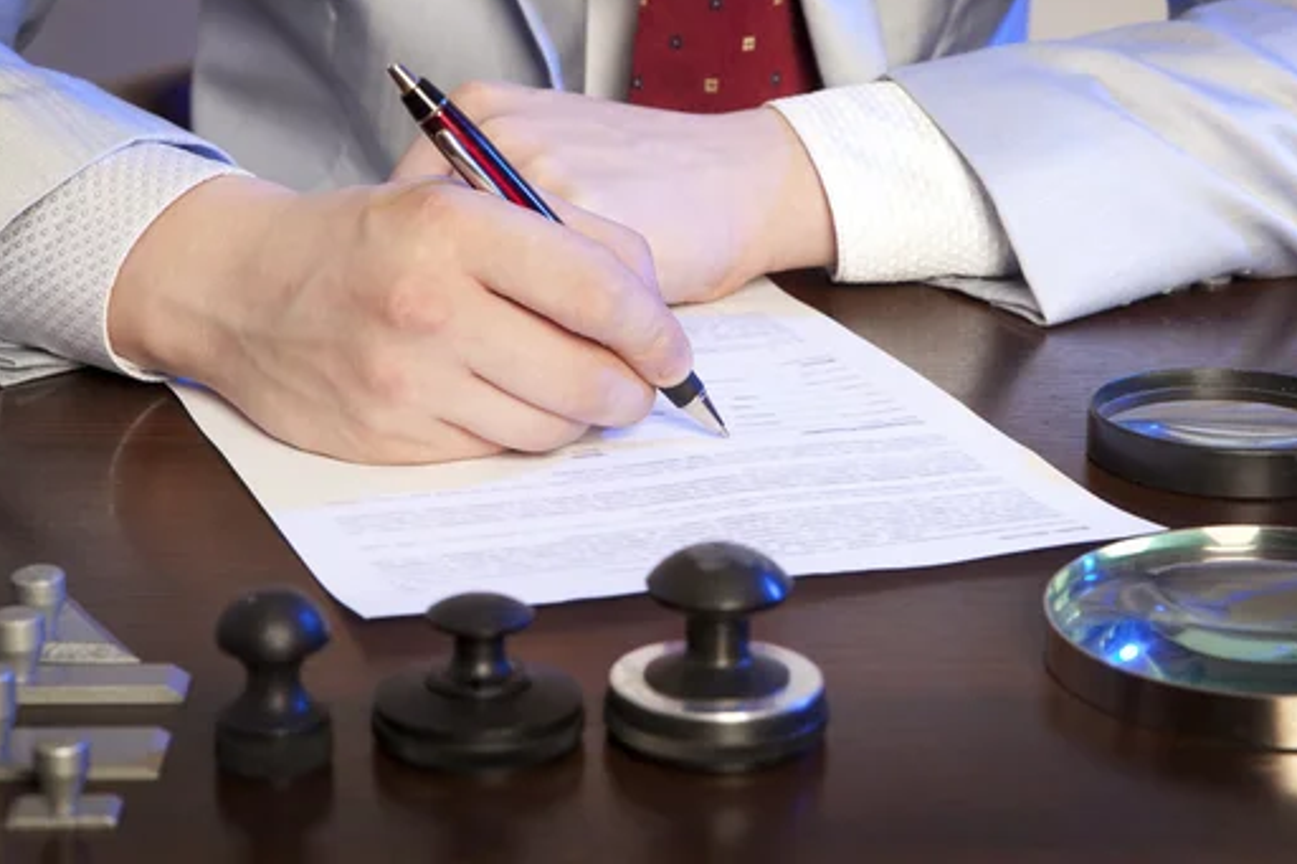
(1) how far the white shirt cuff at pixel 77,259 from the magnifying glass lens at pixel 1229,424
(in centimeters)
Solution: roughly 34 cm
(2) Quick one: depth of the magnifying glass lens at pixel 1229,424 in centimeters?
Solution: roughly 87 cm
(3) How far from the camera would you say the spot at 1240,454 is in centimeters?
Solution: roughly 85 cm
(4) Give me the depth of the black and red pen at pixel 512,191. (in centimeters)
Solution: roughly 94 cm
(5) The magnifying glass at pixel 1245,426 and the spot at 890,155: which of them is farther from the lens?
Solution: the spot at 890,155
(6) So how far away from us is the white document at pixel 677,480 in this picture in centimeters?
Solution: roughly 86 cm
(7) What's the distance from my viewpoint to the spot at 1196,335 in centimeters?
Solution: roughly 101 cm
